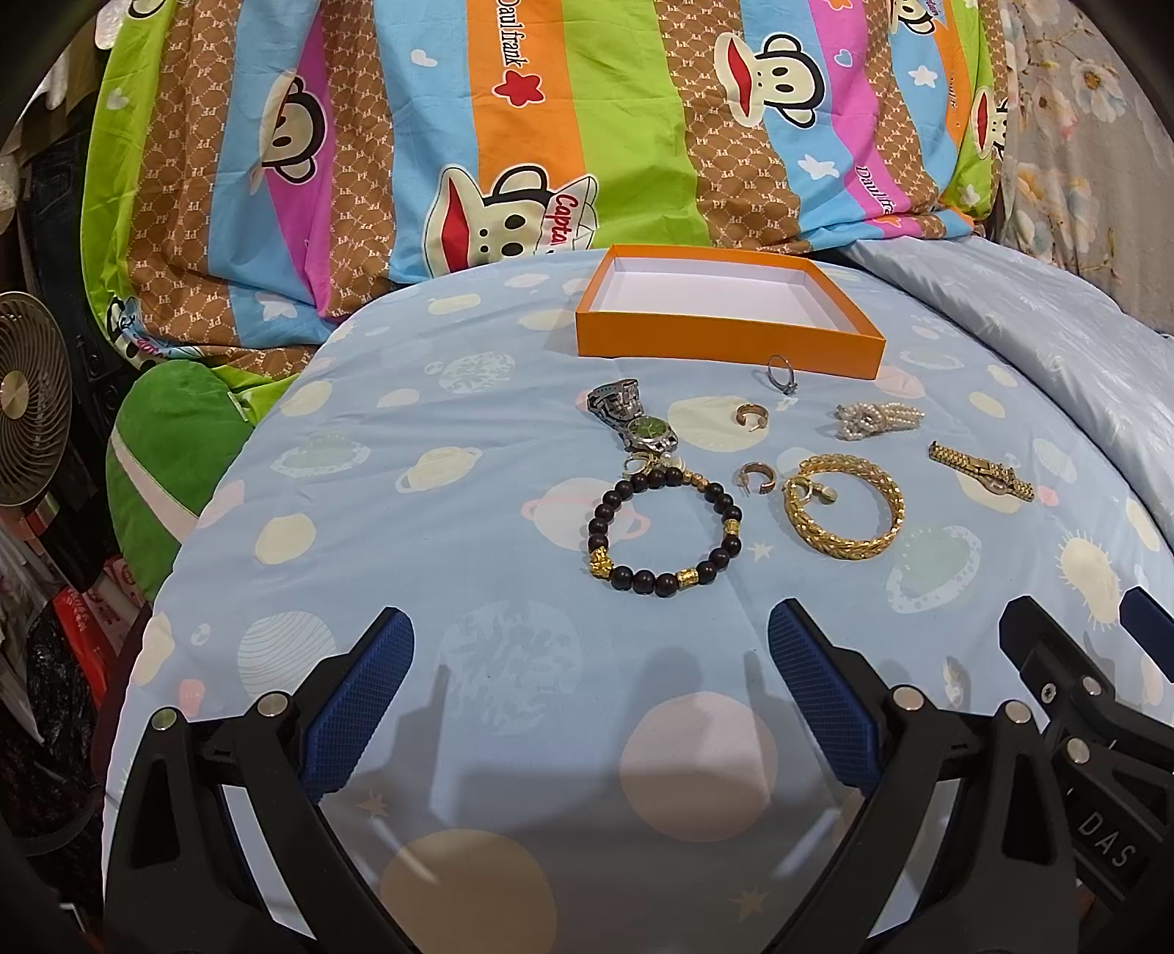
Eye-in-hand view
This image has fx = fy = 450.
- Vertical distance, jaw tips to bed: 2.5cm
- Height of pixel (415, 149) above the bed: 16.5cm
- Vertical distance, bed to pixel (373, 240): 5.9cm
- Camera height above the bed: 13.8cm
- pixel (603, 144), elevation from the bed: 13.5cm
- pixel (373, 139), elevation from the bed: 19.9cm
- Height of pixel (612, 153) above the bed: 12.2cm
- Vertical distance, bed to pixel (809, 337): 2.6cm
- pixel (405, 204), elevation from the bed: 9.5cm
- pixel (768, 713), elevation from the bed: 0.0cm
